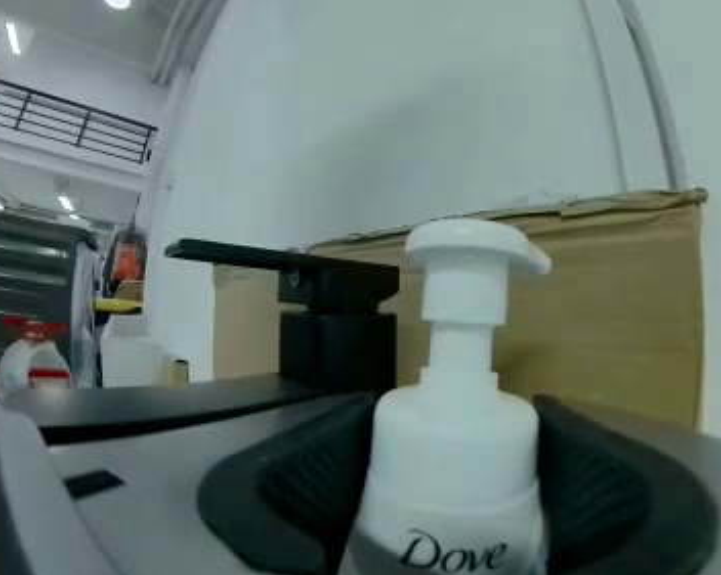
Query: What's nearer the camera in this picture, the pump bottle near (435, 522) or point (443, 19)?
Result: The pump bottle near (435, 522).
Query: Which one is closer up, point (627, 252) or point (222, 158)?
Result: Point (627, 252).
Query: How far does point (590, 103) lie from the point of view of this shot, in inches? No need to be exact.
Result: About 5 inches.
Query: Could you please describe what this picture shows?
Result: A white Dove pump bottle sits between the dark pads of a gripper, with a black faucet-like fixture and a piece of cardboard behind it in a white-walled indoor space.
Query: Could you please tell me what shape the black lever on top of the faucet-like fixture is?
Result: Long, flat and straight
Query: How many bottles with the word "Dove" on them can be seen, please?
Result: One
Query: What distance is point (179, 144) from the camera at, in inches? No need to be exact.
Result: About 67 inches.
